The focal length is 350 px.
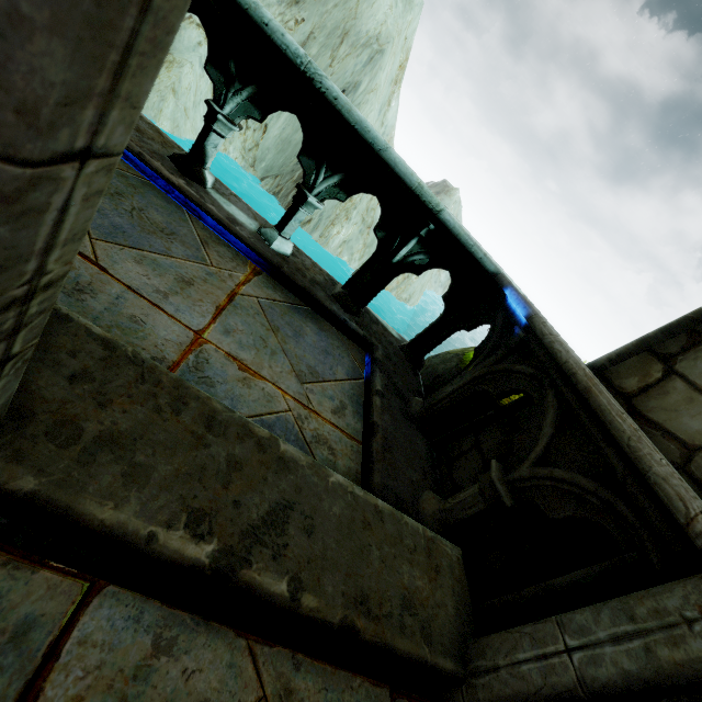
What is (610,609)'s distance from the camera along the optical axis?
1.28 metres

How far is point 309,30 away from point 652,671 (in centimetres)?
2608

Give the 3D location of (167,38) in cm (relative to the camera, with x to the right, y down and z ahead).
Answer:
(-24, -40, 45)

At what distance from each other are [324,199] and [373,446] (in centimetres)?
214

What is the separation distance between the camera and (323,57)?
1962 cm

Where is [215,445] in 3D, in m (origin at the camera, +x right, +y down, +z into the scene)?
(-0.52, 0.37, 1.35)

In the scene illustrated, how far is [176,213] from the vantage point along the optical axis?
8.89 ft

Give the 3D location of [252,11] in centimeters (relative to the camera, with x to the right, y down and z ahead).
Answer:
(-65, -224, 231)

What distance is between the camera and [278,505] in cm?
138

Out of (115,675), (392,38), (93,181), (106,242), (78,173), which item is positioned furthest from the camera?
(392,38)

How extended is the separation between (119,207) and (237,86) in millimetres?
1309

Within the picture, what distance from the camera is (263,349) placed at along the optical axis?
7.92 feet

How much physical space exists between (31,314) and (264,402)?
151 centimetres

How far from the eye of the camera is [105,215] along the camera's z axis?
216cm

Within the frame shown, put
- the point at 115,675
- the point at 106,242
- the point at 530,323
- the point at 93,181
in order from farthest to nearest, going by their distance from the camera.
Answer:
the point at 530,323, the point at 106,242, the point at 115,675, the point at 93,181

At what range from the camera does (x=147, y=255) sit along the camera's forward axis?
220 centimetres

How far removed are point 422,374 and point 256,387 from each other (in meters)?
2.42

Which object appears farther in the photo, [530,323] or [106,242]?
[530,323]

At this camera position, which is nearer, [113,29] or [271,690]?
[113,29]

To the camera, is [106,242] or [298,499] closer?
[298,499]

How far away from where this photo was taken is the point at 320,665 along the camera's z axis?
4.02 ft

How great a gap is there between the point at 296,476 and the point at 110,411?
0.76 m

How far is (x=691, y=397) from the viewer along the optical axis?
5.79 ft
